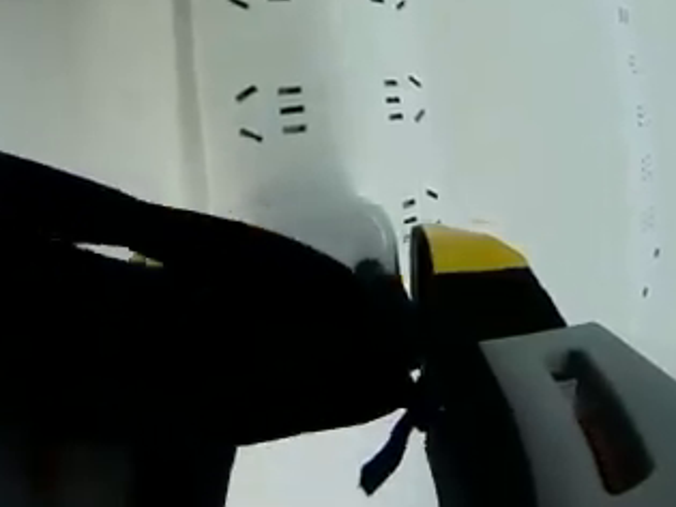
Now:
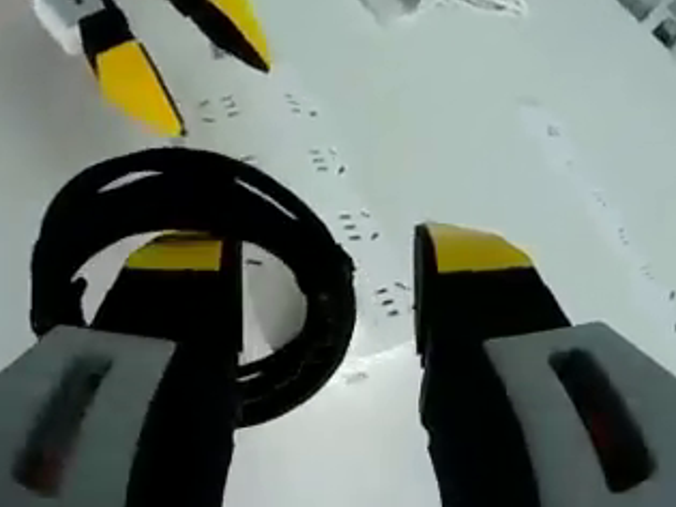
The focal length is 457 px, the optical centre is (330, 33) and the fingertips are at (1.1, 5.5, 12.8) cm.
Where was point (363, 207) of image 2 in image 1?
[414, 71]
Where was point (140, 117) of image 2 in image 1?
out of view
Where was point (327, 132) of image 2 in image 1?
out of view
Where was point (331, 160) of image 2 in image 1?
out of view
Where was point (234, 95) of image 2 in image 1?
out of view
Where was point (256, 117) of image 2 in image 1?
out of view
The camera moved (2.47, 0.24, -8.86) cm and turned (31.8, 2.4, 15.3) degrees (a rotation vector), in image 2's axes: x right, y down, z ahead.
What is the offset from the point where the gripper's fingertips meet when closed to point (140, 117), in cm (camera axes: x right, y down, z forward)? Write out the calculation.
In image 1: out of view, so can't triangulate
Depth by eye ≈ 18.4 cm
Right of the camera ≈ -8.3 cm
Down from the camera ≈ 3.6 cm
Offset = (right, down, depth) − fingertips = (-8.3, 3.6, 18.4) − (1.1, 5.5, 12.8) = (-9.4, -1.9, 5.6) cm
Between the fingers? no
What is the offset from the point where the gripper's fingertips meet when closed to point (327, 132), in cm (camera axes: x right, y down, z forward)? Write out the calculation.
In image 1: out of view, so can't triangulate
Depth by eye ≈ 27.7 cm
Right of the camera = (x − centre x) × depth / focal length = (327 − 330) × 27.7 / 457 = -0.2 cm
Down from the camera = (y − centre y) × depth / focal length = (132 − 33) × 27.7 / 457 = 6.0 cm
Offset = (right, down, depth) − fingertips = (-0.2, 6.0, 27.7) − (1.1, 5.5, 12.8) = (-1.3, 0.5, 14.9) cm
Between the fingers? no
